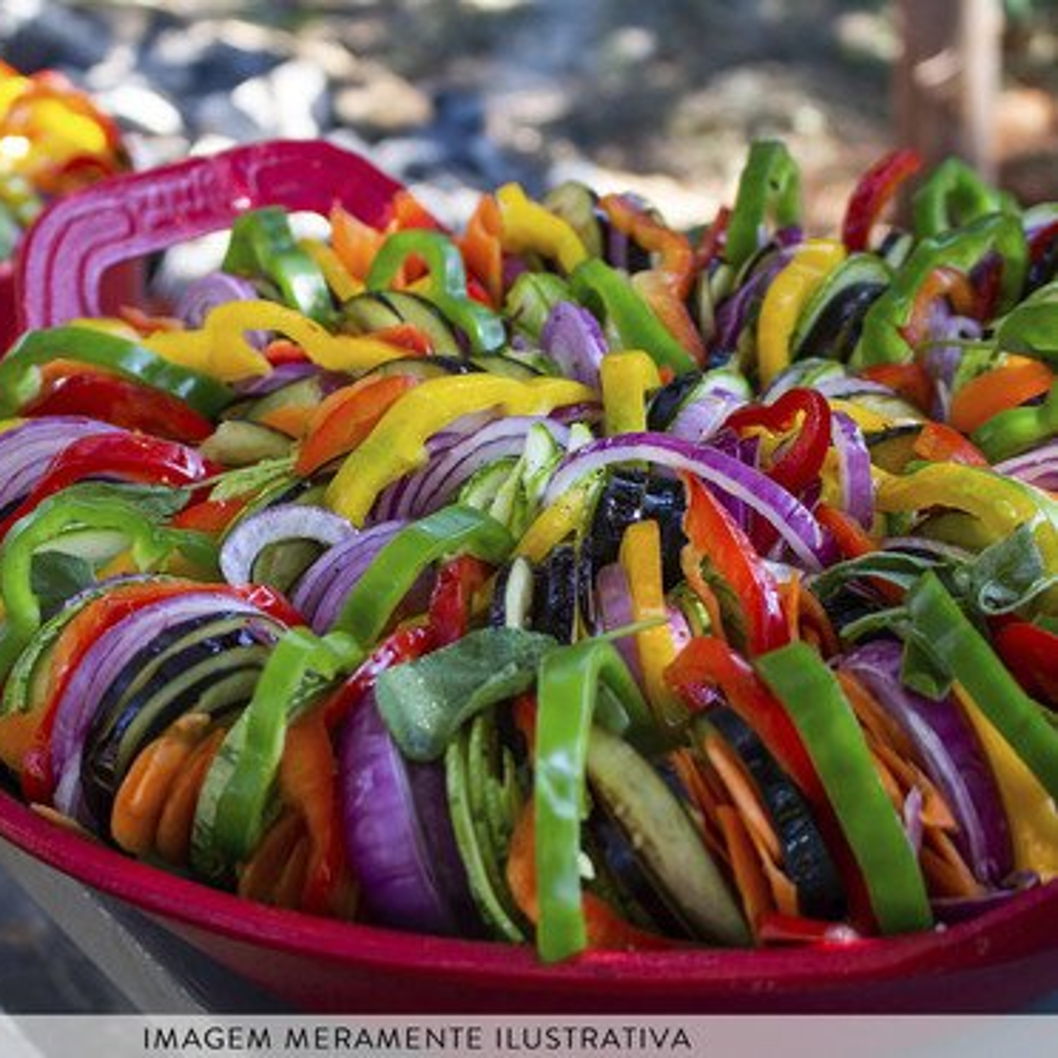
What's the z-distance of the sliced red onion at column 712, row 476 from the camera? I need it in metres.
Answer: 0.88 metres
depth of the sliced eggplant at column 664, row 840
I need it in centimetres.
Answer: 79 centimetres
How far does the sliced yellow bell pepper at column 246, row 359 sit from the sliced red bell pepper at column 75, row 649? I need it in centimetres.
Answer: 19 centimetres
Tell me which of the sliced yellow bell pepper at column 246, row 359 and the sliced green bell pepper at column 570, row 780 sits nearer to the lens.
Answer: The sliced green bell pepper
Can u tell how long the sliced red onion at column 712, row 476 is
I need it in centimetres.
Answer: 8 centimetres
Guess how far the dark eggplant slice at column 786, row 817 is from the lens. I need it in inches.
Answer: 31 inches
